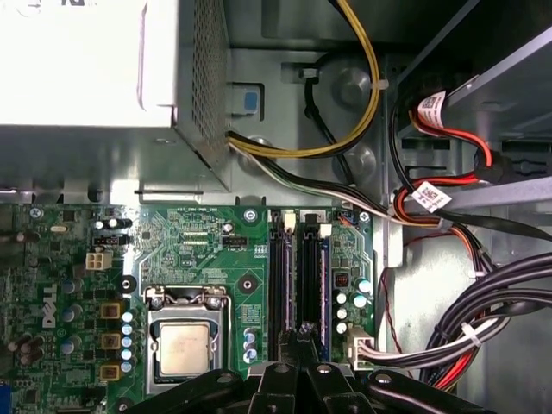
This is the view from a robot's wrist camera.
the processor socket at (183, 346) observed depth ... 8.1 in
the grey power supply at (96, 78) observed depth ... 3.0 in
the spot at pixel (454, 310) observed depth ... 6.9 in
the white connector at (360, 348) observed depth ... 7.6 in
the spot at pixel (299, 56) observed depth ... 9.2 in
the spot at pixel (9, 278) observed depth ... 8.2 in
